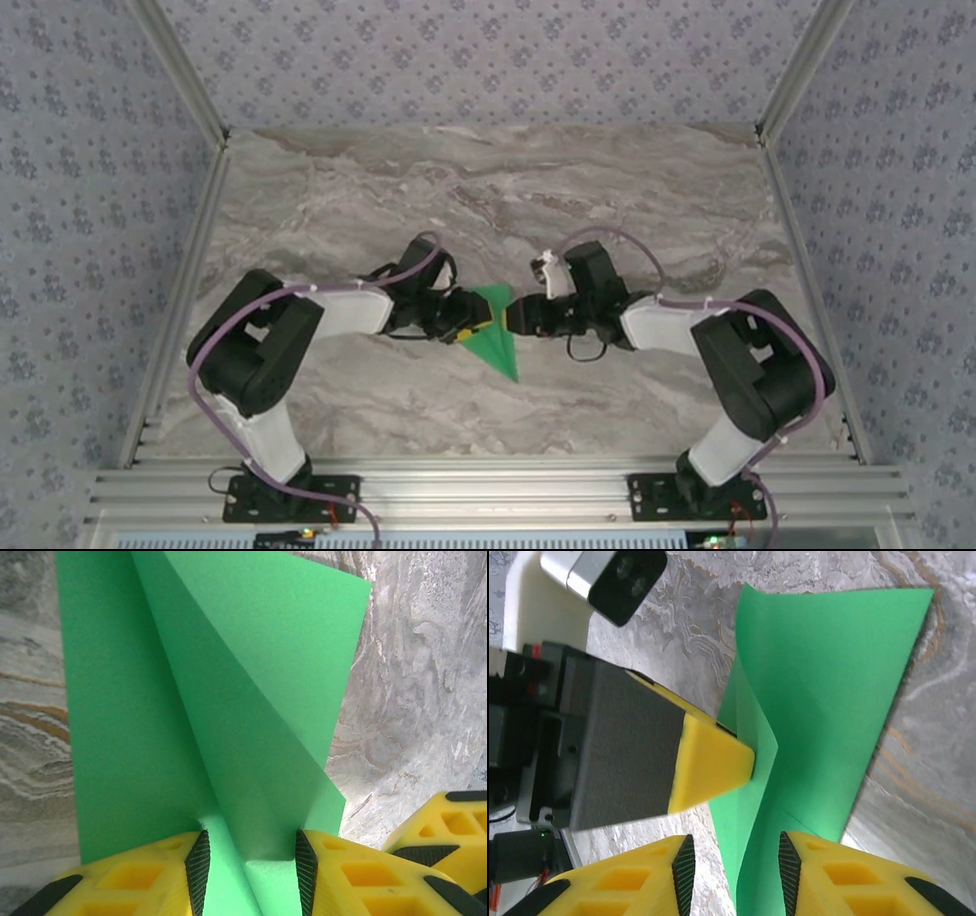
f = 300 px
Which is further into the scene, pixel (431, 751) or the thin bright green paper sheet at (251, 703)? Reply in plain English. Answer: Pixel (431, 751) is the more distant one.
depth check: pixel (379, 829) vs pixel (341, 677), which is farther
Reply in plain English. Answer: Pixel (379, 829) is the farther one.
I want to know how far pixel (245, 642) is from the camera. Reply in plain English. Answer: Around 7.7 cm.
Pick the nearer of pixel (308, 584) and pixel (334, 685). Reply in plain English. Answer: The closer one is pixel (308, 584).
At what distance from the camera does pixel (418, 586) appear? Reply in plain English. Answer: Estimated at 13.6 cm.
I need the actual distance from pixel (245, 642) to the thin bright green paper sheet at (251, 703), not the on-screen one. Reply in plain English. Answer: 1.6 cm
Next, the distance between pixel (308, 584) and pixel (379, 829). Reply in plain English. Answer: 20.4 cm
